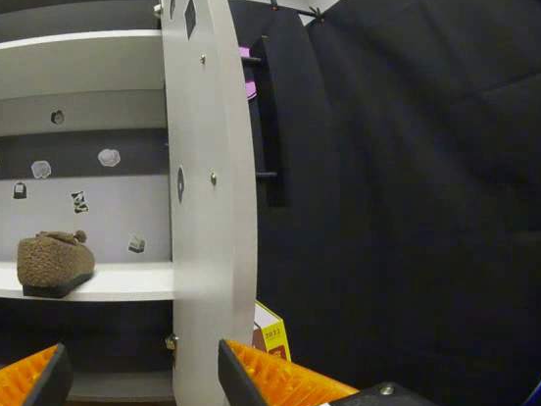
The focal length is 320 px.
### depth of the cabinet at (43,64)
About 41.5 cm

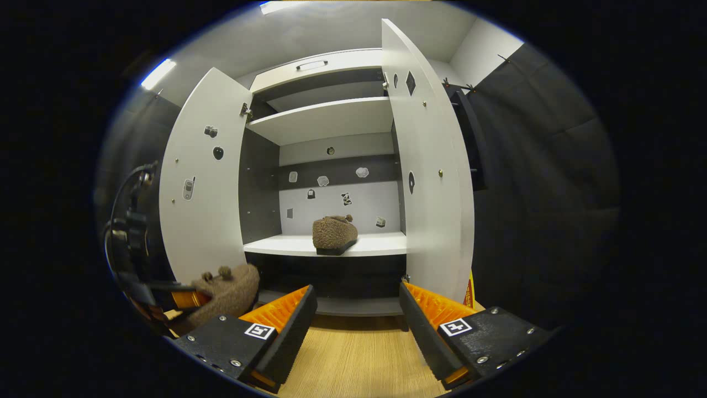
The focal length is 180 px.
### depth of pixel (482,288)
About 67.8 cm

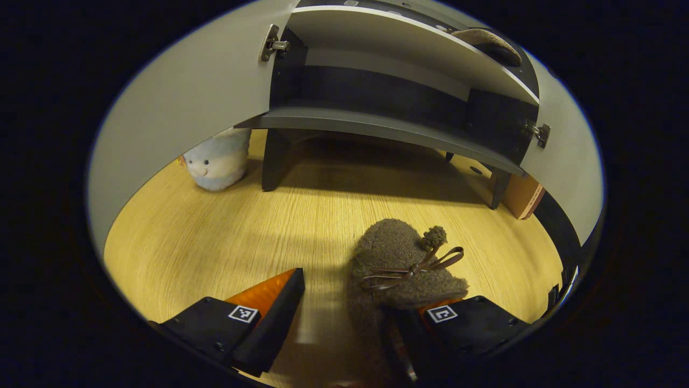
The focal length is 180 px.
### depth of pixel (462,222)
About 25.4 cm

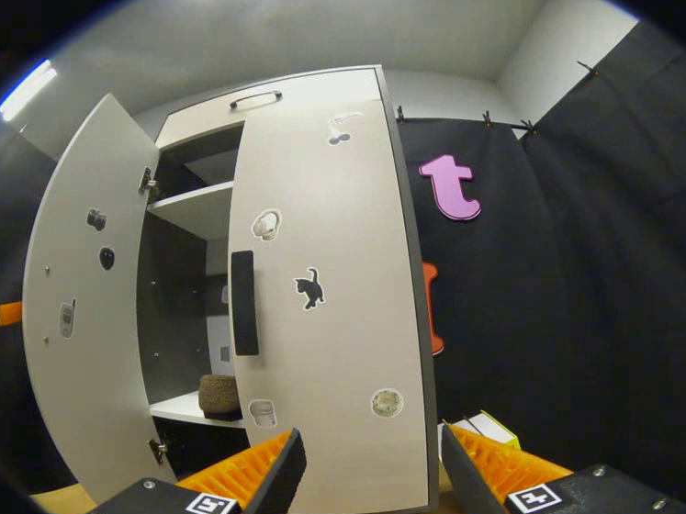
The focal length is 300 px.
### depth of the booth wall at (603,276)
About 60.0 cm

